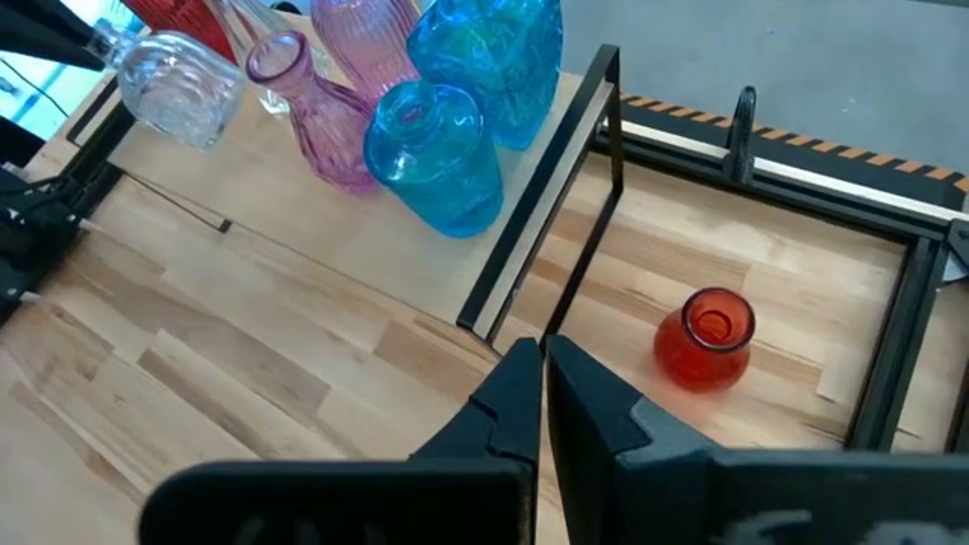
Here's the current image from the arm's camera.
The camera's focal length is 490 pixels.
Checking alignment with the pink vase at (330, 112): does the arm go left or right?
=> left
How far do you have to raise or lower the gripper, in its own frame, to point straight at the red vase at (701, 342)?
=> 9.2 cm down
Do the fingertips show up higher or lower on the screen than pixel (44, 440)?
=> higher
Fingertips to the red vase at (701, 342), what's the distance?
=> 23.1 cm
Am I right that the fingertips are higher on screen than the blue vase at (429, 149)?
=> no
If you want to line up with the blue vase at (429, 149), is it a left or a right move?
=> left
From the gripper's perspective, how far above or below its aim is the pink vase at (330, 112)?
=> 4.3 cm up
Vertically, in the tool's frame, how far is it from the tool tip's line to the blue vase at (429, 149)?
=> 2.8 cm up
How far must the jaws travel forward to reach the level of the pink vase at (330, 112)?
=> 21.2 cm
